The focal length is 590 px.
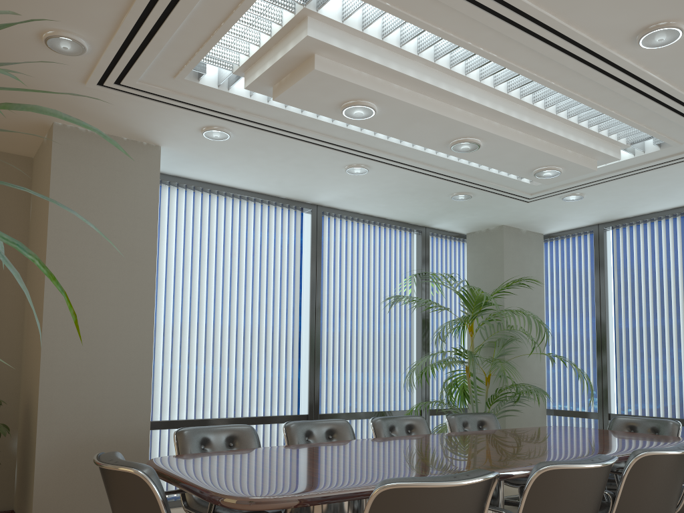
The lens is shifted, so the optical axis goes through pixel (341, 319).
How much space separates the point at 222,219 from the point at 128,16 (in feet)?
9.71

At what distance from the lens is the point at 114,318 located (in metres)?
4.47

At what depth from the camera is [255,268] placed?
6038 mm

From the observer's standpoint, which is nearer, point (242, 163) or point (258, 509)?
point (258, 509)

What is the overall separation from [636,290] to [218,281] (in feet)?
15.4

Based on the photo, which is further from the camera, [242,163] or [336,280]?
[336,280]

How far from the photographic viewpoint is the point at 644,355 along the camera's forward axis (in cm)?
667

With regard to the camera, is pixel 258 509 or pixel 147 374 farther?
pixel 147 374

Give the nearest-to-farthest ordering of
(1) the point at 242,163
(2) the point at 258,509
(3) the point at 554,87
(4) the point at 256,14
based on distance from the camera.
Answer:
(2) the point at 258,509 → (4) the point at 256,14 → (3) the point at 554,87 → (1) the point at 242,163

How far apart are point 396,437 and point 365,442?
395mm

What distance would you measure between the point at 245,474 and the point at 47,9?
8.24ft

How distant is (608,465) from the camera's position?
9.07ft

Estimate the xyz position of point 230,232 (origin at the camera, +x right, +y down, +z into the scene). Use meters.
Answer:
(-1.12, -0.87, 5.92)

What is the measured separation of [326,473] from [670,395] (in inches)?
198

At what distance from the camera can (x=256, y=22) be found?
3120 mm

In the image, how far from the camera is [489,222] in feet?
23.2

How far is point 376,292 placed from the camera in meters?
6.95

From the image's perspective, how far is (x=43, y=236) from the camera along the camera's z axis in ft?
14.3

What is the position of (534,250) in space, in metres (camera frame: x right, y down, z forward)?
(2.45, -0.87, 7.52)

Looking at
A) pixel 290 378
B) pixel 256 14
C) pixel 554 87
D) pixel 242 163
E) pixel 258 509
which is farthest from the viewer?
pixel 290 378

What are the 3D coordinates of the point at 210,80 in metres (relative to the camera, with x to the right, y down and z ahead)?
(-0.83, -1.51, 3.72)

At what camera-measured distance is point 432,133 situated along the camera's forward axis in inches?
156

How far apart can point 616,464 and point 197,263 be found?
4.31 m
